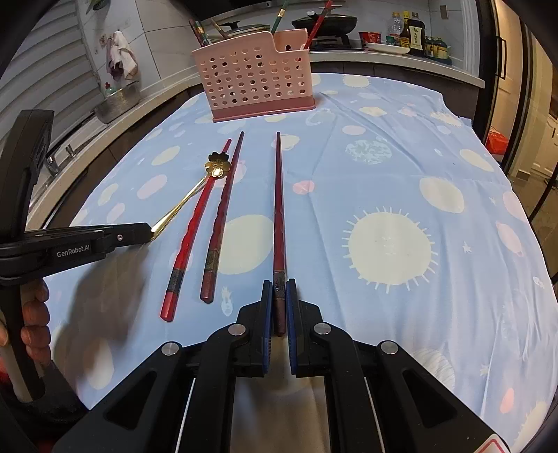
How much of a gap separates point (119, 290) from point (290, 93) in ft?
1.151

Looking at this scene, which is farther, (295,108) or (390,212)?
(295,108)

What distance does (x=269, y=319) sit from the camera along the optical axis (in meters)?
0.083

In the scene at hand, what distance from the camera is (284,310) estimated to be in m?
0.112

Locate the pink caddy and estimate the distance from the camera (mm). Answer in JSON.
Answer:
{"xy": [254, 80], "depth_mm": 279}

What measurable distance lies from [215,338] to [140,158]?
387 millimetres

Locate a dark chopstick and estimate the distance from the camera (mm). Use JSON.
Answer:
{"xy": [278, 206], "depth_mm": 172}

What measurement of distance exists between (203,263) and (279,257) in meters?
0.058

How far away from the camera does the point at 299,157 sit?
216mm

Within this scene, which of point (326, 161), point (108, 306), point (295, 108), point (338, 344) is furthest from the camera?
point (295, 108)

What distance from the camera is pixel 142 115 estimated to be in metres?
0.559

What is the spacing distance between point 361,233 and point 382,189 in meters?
0.055

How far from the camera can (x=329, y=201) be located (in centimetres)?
17.0

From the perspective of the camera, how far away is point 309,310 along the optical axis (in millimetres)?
89

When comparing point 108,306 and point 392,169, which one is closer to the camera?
point 108,306

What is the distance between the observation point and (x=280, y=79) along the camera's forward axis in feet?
0.900

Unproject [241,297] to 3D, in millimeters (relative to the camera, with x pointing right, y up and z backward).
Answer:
(-25, -40, -132)

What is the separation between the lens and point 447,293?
0.342ft

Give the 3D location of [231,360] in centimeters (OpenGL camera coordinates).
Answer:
(-1.6, -4.1, -6.0)

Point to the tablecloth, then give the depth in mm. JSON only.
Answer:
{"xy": [383, 167], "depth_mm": 188}
